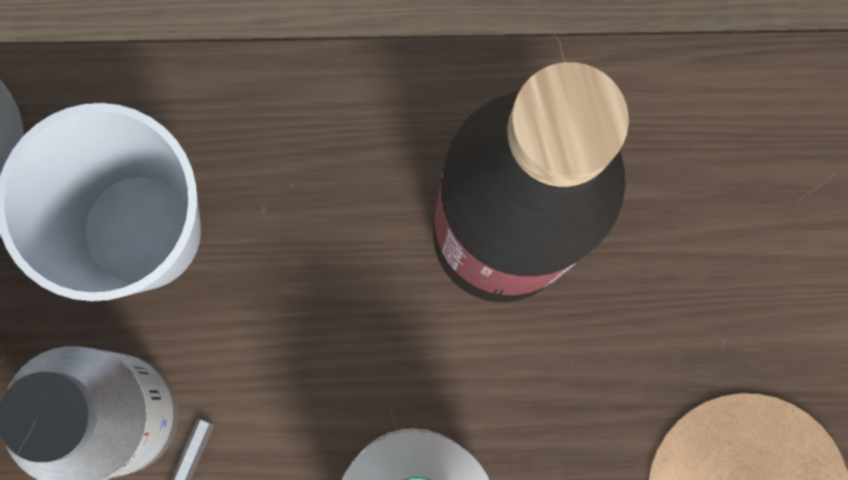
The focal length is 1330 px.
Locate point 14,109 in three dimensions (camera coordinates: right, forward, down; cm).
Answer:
(-17.5, 56.8, -5.6)

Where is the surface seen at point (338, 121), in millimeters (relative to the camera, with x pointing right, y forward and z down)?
(-37, 578, -52)

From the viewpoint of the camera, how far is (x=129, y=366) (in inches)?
19.54

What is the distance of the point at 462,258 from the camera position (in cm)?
48.0

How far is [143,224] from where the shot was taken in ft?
1.860

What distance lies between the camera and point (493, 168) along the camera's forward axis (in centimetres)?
39.8

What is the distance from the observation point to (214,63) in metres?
0.580

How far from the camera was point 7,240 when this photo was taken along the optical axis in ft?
1.589

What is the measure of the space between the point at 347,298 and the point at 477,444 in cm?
8.3

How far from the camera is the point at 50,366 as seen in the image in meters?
0.465

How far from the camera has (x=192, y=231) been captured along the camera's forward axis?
0.495 m

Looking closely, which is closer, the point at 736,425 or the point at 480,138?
the point at 480,138

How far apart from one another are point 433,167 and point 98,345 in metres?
0.162

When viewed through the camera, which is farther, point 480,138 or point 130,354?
point 130,354

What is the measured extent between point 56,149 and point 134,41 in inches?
3.57

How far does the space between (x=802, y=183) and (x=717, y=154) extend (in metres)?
0.039

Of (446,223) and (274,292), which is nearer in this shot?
(446,223)

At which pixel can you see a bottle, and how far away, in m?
[532,183], 0.368 m
